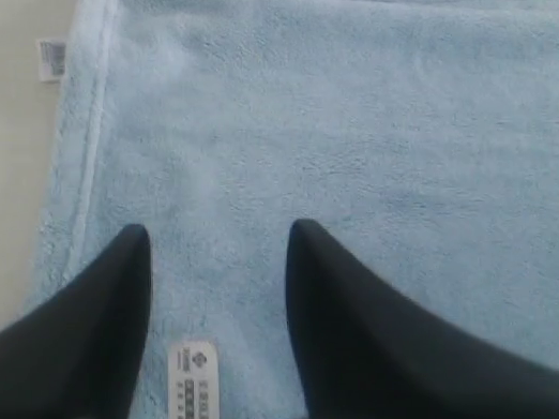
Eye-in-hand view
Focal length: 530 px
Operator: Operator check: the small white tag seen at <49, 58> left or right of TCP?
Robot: Left
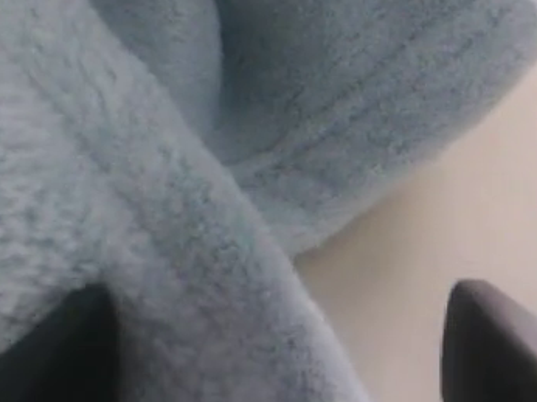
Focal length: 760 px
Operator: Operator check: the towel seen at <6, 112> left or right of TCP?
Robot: Left
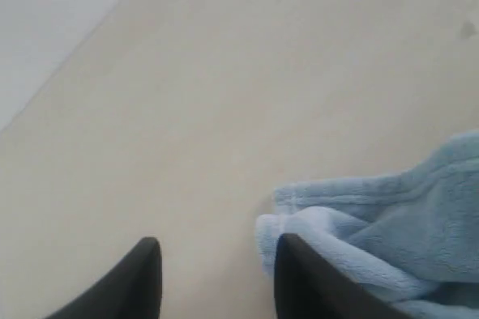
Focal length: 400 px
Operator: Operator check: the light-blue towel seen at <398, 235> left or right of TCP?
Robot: Right
